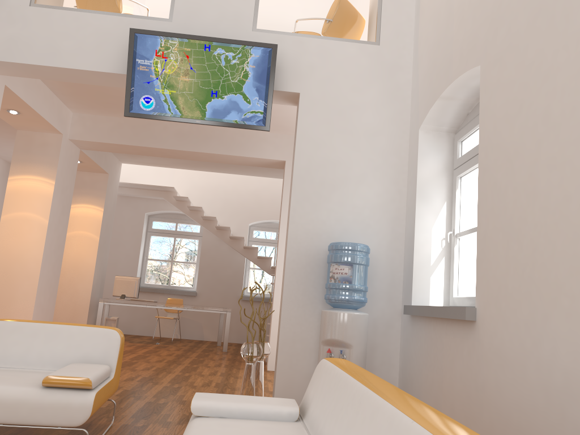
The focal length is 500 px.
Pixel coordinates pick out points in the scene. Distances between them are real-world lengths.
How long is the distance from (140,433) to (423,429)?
2.63 m

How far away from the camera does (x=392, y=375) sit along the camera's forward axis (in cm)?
460

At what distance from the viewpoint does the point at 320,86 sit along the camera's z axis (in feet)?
16.4

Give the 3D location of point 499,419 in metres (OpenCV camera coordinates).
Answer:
(1.13, 1.08, 2.70)

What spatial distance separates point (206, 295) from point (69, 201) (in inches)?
164

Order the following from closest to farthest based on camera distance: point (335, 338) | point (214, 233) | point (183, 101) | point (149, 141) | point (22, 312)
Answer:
point (335, 338), point (183, 101), point (22, 312), point (149, 141), point (214, 233)

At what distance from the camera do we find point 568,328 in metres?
2.18

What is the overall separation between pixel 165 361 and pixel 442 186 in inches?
177

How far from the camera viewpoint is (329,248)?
4438mm

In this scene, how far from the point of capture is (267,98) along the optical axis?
4810 mm

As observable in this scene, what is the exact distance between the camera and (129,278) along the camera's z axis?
9.02 m

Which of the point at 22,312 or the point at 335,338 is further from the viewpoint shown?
the point at 22,312

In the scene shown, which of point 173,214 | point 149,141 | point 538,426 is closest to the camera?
point 538,426

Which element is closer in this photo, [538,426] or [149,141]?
[538,426]

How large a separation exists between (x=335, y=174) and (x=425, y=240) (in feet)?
3.47

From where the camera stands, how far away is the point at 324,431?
202 cm

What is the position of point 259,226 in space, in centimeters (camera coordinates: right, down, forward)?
(-70, 21, 1155)

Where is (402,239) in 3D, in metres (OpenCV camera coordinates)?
(1.08, 0.21, 4.81)

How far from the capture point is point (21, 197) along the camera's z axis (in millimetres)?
6860

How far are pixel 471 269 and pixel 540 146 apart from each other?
2.15 metres

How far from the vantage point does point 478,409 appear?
295 centimetres

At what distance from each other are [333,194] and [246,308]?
6.57 m

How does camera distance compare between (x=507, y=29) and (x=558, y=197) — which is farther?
(x=507, y=29)
